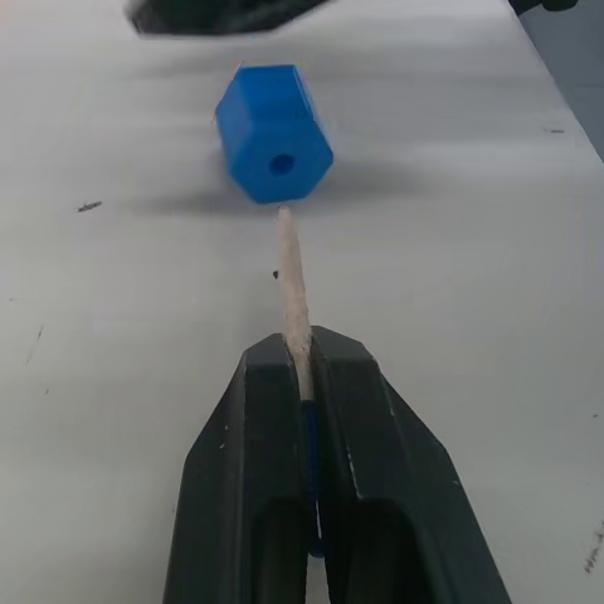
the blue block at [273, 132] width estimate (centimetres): 2.8
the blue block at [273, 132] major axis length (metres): 0.042
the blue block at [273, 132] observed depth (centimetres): 13.3
